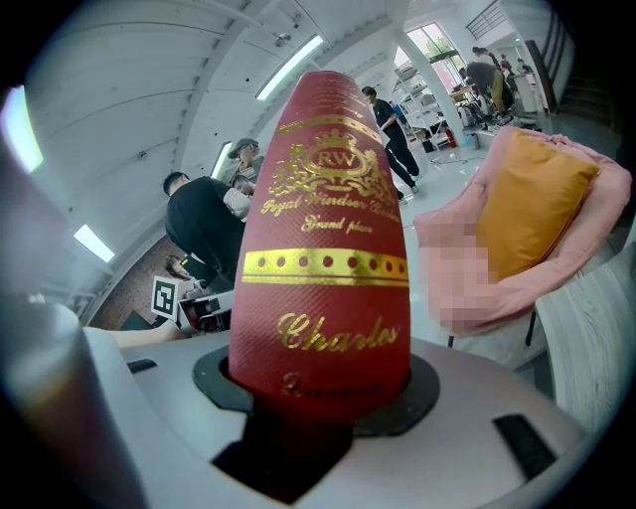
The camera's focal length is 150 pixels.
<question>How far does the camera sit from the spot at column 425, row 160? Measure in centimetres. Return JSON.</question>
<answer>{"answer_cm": 253}</answer>
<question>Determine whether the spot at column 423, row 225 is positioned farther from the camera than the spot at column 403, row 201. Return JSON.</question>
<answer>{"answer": false}</answer>
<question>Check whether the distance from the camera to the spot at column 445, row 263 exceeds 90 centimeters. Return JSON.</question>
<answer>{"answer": false}</answer>
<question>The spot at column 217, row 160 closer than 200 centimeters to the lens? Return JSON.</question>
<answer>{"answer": false}</answer>
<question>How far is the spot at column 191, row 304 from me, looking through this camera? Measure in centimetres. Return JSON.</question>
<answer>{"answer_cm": 19}</answer>
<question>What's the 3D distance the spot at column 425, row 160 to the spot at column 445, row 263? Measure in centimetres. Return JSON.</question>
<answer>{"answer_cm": 329}</answer>
